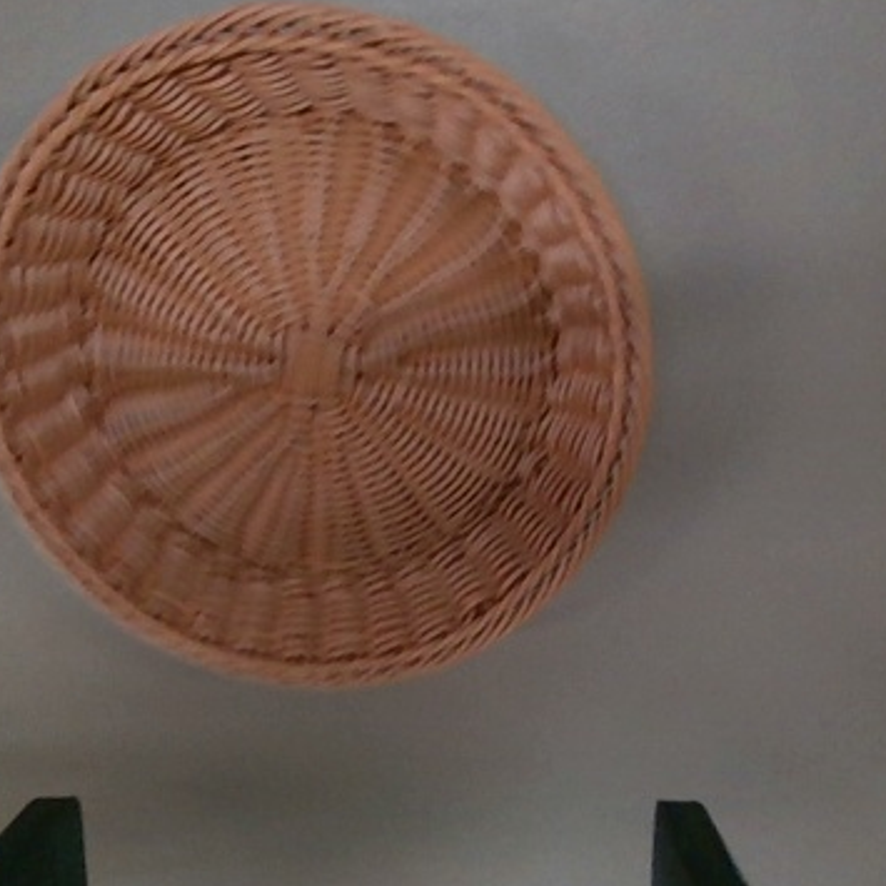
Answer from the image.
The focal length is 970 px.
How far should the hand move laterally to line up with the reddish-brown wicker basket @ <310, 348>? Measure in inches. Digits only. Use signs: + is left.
1.9

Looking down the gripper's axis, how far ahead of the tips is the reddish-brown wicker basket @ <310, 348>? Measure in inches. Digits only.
11.8

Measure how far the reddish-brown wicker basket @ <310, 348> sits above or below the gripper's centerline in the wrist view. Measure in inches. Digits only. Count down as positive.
-3.0

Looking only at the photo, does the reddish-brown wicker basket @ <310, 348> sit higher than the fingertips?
yes

